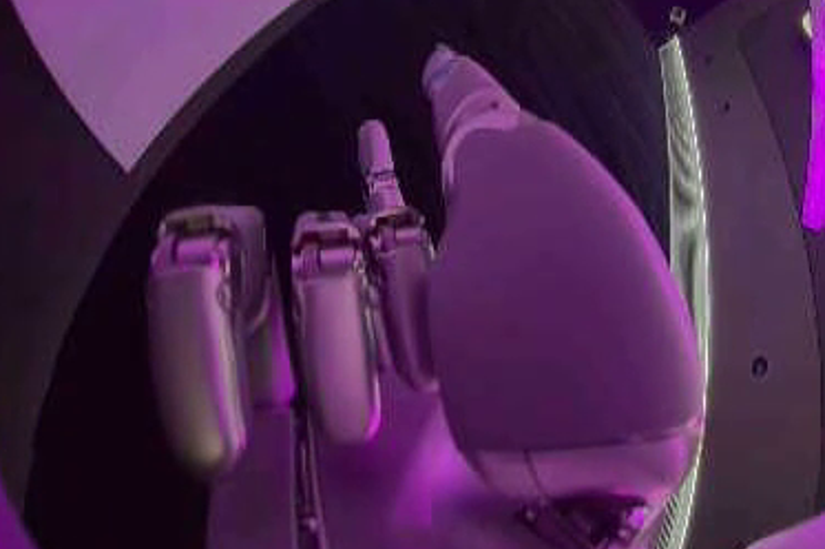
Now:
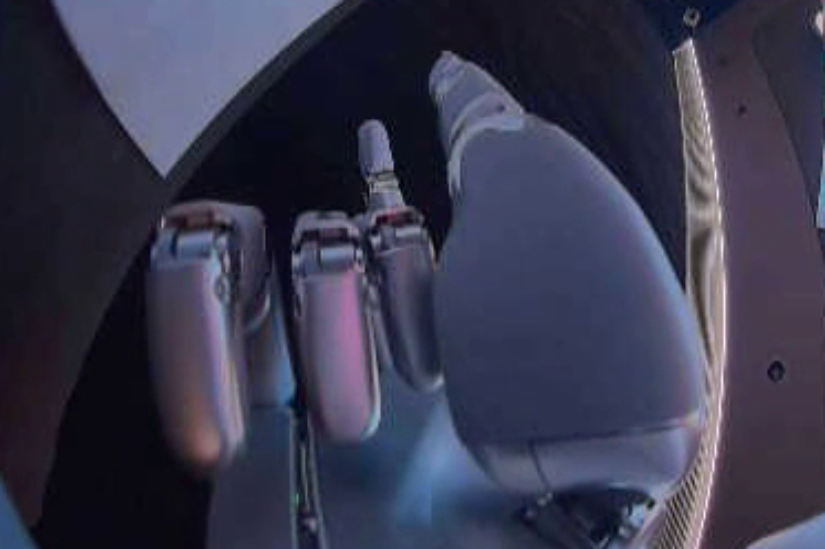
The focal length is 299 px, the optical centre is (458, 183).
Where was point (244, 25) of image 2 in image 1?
[205, 14]
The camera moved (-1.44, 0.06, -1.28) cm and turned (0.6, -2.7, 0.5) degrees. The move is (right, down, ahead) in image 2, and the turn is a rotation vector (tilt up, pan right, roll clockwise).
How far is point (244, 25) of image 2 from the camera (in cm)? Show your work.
In image 1: (205, 14)
Lens distortion: too large to triangulate
Depth by eye: about 17.8 cm
